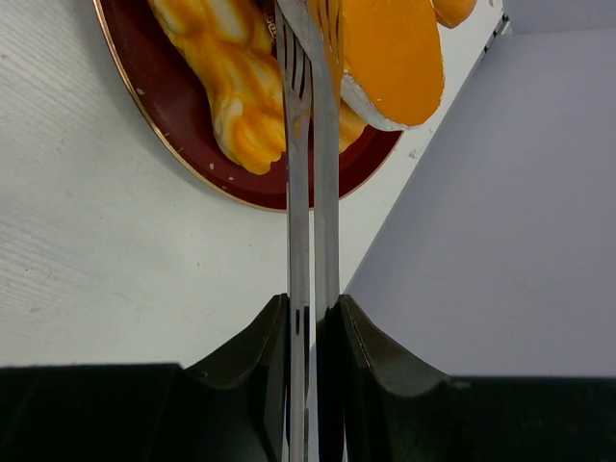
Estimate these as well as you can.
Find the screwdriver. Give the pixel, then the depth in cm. no screwdriver in this image
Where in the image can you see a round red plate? 159,106
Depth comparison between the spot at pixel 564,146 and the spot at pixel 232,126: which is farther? the spot at pixel 564,146
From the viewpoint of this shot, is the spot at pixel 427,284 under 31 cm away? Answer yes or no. no
